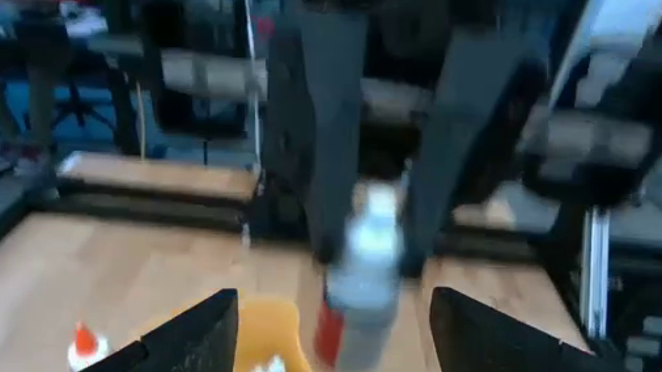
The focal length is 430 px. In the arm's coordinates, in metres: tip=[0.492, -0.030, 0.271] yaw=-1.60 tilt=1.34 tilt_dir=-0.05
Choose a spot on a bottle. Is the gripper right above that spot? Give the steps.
Bottle: at (356, 317)
Where the gripper would land: (340, 309)
Error right in the picture ≈ 0.001 m
Error up in the picture ≈ -0.014 m
Picture right, in the arm's axes = (cos(yaw), sin(yaw)) = (cos(-1.60), sin(-1.60)) = (-0.029, -1.000)
Picture up, in the arm's axes = (-sin(yaw), cos(yaw)) = (1.000, -0.029)
Move = error right * picture right + error up * picture up = 0.001 * (-0.029, -1.000) + (-0.014) * (1.000, -0.029) = (-0.014, -0.001) m
Target = tip + move = (0.492, -0.030) + (-0.014, -0.001) = (0.478, -0.031) m
Distance to move = sqrt((-0.014)^2 + (-0.001)^2) = 0.014 m
Lined up (within 0.02 m)? 0.014 < 0.02, so yes
